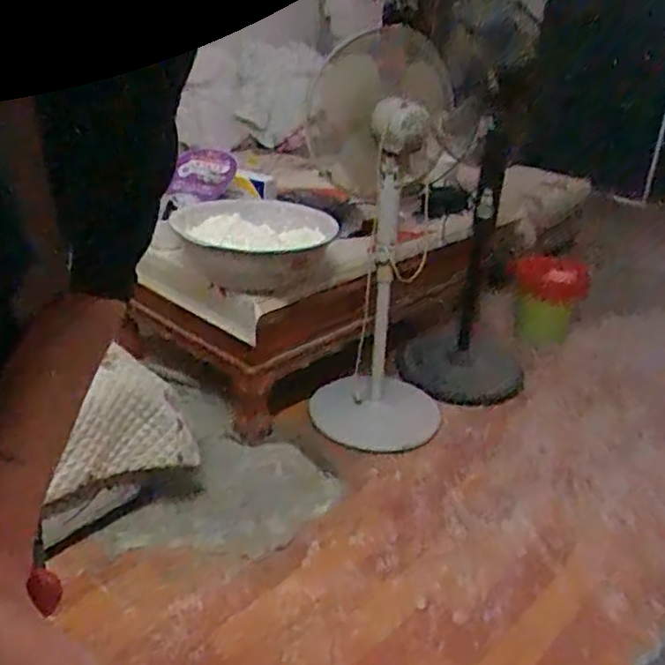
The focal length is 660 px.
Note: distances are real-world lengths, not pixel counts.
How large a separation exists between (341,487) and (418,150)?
1.00 metres

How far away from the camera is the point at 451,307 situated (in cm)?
204.4

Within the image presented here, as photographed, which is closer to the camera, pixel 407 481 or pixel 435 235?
pixel 407 481

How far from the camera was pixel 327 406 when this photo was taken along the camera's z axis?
1.93 meters

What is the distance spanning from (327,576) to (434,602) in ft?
0.78

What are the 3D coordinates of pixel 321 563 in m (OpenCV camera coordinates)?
(-0.025, 0.513, 1.470)

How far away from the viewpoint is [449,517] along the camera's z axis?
5.259ft

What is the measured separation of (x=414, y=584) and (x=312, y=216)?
92.1cm

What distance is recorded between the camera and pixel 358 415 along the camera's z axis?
191.8 centimetres

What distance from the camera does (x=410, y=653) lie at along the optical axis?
122.2cm

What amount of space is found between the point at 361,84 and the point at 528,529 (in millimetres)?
1262

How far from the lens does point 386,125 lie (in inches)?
70.16

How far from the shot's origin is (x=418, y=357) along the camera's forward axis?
205.4cm

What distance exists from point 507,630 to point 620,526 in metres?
0.38

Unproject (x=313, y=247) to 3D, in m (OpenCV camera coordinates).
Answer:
(-0.048, -0.216, 1.678)

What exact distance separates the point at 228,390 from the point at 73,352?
1.45 m

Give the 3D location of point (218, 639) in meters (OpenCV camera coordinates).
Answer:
(-0.227, 0.610, 1.310)

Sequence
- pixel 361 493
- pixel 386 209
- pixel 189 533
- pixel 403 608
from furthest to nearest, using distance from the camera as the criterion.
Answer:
pixel 386 209, pixel 361 493, pixel 189 533, pixel 403 608

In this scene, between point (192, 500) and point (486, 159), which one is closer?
point (192, 500)

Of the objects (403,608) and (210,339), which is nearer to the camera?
(403,608)

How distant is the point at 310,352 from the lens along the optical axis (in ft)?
6.52

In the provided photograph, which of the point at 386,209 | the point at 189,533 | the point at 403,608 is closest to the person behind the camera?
the point at 403,608

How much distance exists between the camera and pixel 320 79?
1.96 meters
